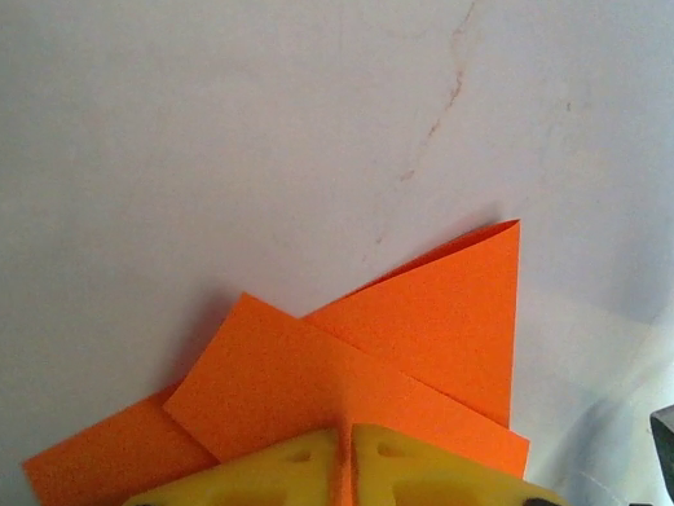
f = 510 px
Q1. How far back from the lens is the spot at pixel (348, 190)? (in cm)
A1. The photo places the spot at pixel (348, 190) at a depth of 8.0 cm.

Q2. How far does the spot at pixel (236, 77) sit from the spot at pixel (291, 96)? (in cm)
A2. The Euclidean distance from the spot at pixel (291, 96) to the spot at pixel (236, 77) measures 0.9 cm.

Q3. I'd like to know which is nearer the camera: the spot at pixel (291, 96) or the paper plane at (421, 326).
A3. Depth-wise, of the spot at pixel (291, 96) and the paper plane at (421, 326), the nearer is the spot at pixel (291, 96).

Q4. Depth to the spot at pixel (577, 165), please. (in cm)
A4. The camera is separated from the spot at pixel (577, 165) by 12.9 cm.

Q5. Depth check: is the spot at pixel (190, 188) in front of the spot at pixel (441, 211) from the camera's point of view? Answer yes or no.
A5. Yes

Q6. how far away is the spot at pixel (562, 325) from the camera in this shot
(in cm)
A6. The photo places the spot at pixel (562, 325) at a depth of 14.6 cm.

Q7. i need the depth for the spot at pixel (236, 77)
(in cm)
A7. The spot at pixel (236, 77) sits 6.4 cm from the camera.

